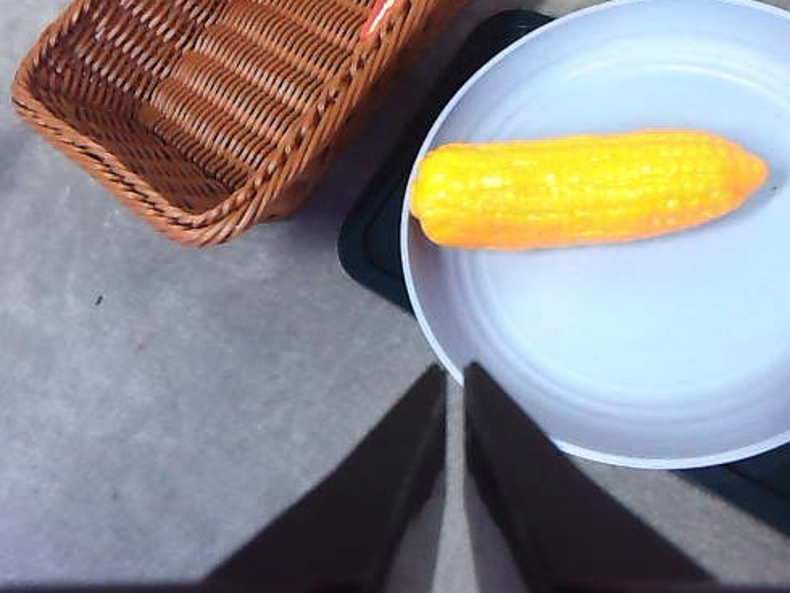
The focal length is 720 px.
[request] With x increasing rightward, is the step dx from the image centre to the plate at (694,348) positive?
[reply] yes
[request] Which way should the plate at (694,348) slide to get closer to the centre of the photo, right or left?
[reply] left
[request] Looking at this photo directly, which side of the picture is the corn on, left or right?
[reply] right
